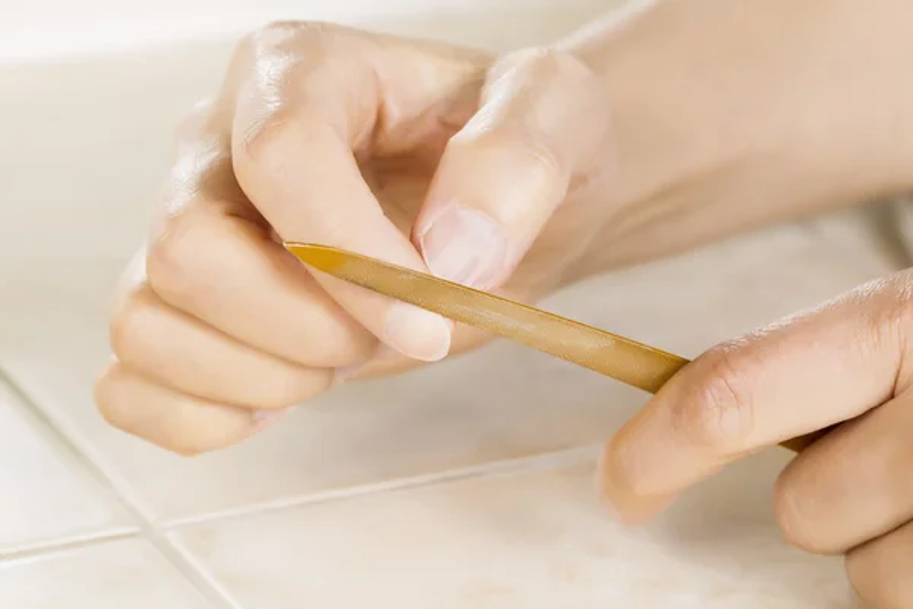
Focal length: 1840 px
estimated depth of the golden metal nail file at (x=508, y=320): 375mm
